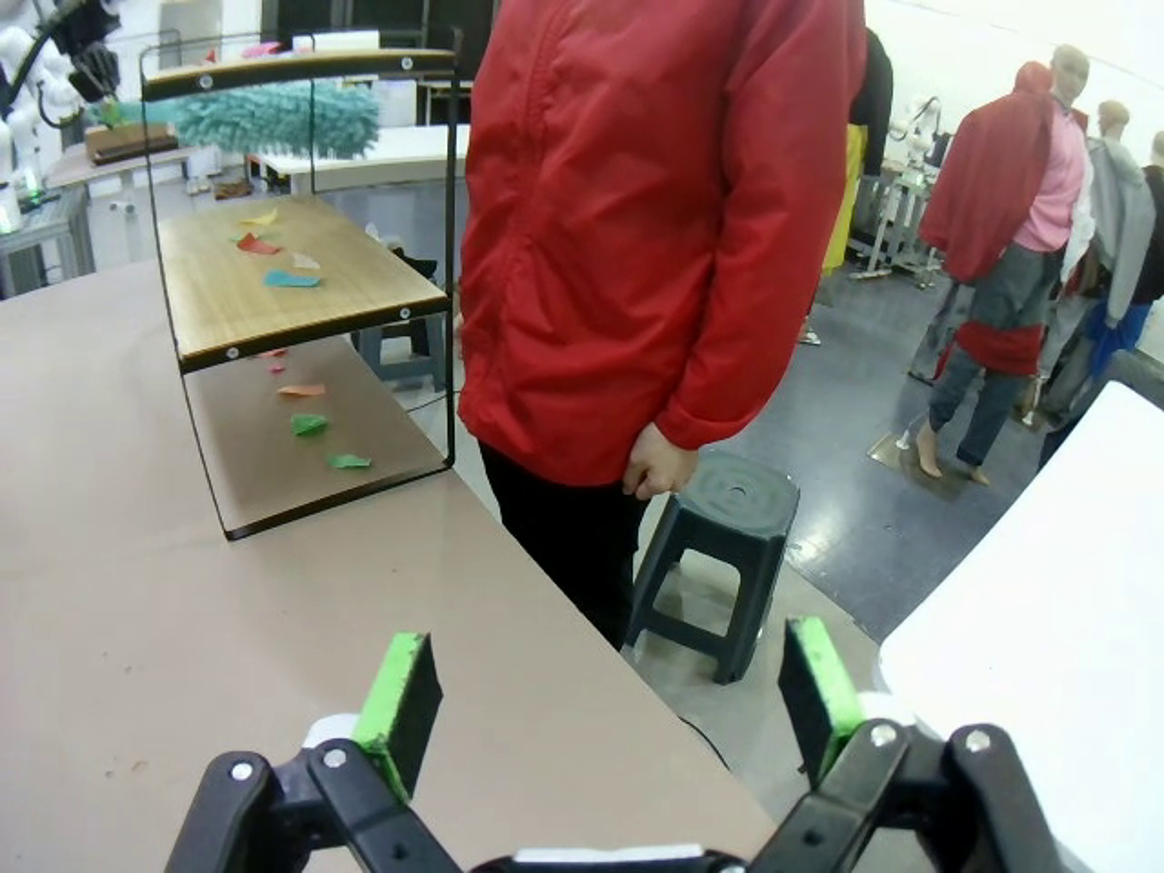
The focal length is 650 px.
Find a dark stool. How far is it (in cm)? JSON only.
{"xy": [719, 548], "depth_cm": 126.8}
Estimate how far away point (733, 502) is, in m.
1.305
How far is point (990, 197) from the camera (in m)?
1.692
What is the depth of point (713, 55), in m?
0.477
